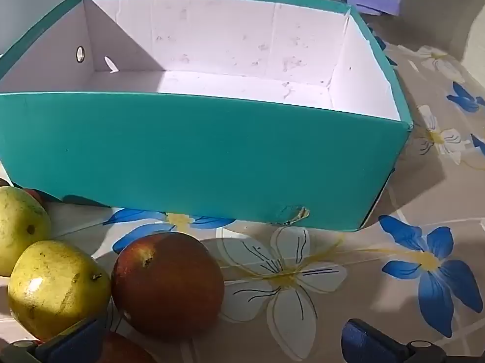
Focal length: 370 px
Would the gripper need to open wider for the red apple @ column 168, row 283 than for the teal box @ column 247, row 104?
no
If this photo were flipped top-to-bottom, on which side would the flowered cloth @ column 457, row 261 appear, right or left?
right
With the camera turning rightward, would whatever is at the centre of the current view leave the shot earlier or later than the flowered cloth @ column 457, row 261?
earlier
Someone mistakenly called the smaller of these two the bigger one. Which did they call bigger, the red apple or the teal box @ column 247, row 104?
the red apple
